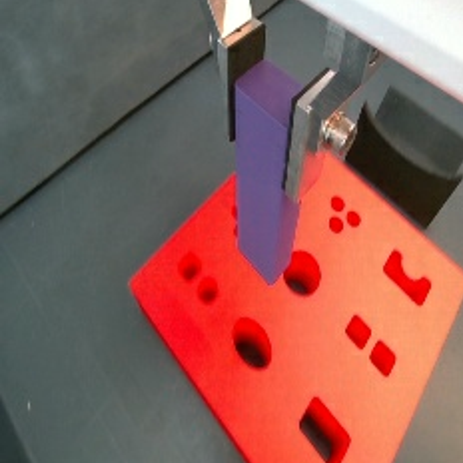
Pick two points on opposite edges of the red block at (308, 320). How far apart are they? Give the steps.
Actual size ≈ 22.7 cm
Opposite edges: (218, 417), (403, 219)
Size in the image = √((403 − 218)² + (417 − 219)²) = 271 px
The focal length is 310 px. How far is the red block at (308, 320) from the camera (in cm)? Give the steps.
Depth = focal length × actual size ÷ size in the image = 310 × 22.7 ÷ 271 = 26.0 cm
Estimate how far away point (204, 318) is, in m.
0.265
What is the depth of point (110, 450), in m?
0.264
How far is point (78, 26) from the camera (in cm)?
38.0
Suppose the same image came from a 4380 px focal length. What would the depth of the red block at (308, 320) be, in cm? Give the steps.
Depth = focal length × actual size ÷ size in the image = 4380 × 22.7 ÷ 271 = 366.9 cm
